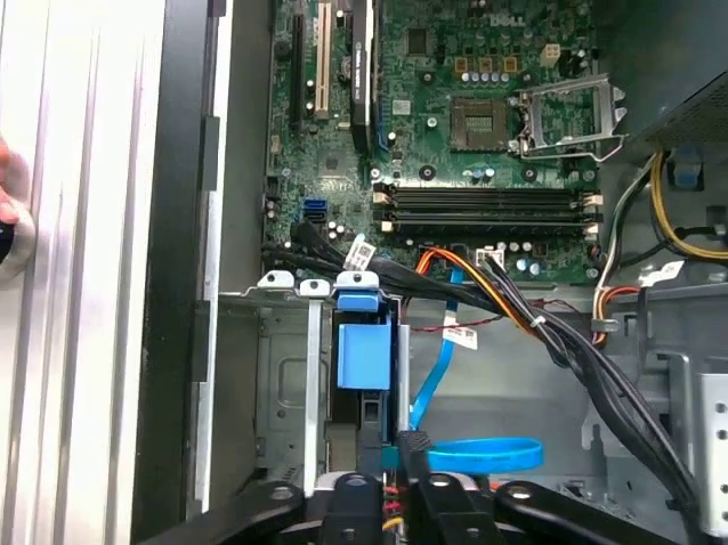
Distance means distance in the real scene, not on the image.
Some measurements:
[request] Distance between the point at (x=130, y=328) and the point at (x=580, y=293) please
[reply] The real-world distance between the point at (x=130, y=328) and the point at (x=580, y=293) is approximately 34.2 centimeters.
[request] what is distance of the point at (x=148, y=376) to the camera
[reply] From the lens, the point at (x=148, y=376) is about 17.0 centimeters away.
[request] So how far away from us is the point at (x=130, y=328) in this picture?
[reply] The point at (x=130, y=328) has a depth from the camera of 35.1 centimeters.
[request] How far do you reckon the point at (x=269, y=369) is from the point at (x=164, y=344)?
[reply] The segment joining the point at (x=269, y=369) and the point at (x=164, y=344) has a length of 17.2 centimeters.
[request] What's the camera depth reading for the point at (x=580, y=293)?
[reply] The camera is separated from the point at (x=580, y=293) by 32.9 centimeters.
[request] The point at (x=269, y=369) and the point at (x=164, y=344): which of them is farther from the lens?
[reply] Comparing how far the point at (x=269, y=369) and the point at (x=164, y=344) are from the camera, the farther is the point at (x=269, y=369).
